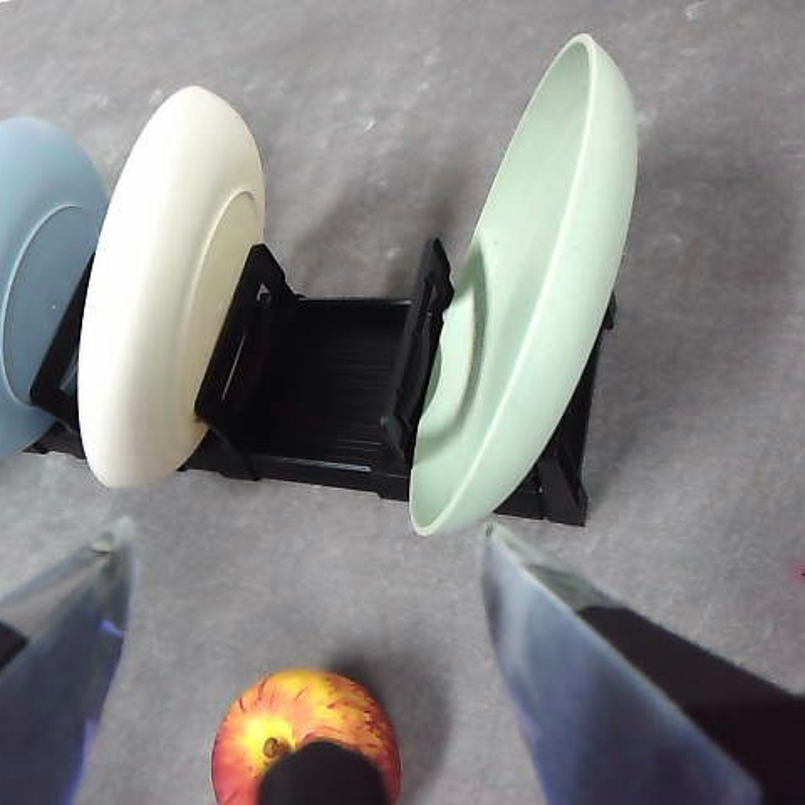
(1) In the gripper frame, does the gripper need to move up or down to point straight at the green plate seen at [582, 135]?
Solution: up
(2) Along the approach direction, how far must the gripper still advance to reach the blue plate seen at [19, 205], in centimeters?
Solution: 26.6 cm
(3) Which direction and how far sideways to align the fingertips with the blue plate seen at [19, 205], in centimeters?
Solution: left 14.2 cm
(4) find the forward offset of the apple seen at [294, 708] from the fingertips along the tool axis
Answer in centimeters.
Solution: 11.6 cm
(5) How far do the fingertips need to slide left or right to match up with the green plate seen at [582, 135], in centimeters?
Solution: right 7.8 cm
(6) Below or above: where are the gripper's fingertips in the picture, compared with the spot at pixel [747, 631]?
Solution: above
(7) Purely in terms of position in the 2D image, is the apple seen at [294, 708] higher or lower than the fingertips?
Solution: lower
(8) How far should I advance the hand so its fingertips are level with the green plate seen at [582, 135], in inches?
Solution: 4.5 in
